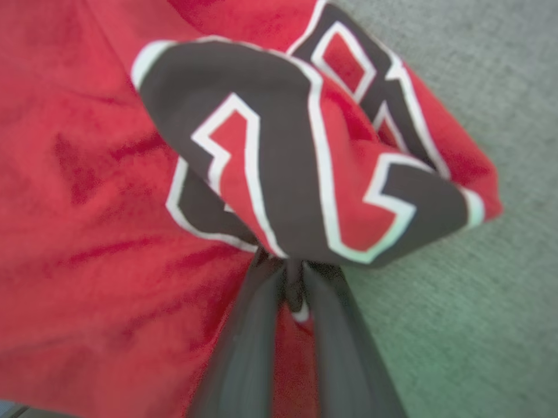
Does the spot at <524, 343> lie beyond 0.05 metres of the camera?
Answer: Yes.
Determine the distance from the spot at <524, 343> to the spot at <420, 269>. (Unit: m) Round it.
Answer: About 0.04 metres.
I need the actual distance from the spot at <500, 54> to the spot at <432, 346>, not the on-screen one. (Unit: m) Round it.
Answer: About 0.09 metres.
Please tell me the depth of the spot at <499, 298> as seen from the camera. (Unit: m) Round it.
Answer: About 0.08 metres.
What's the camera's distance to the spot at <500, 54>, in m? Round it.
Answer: About 0.07 metres.
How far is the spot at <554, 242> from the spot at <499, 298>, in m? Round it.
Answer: About 0.02 metres.
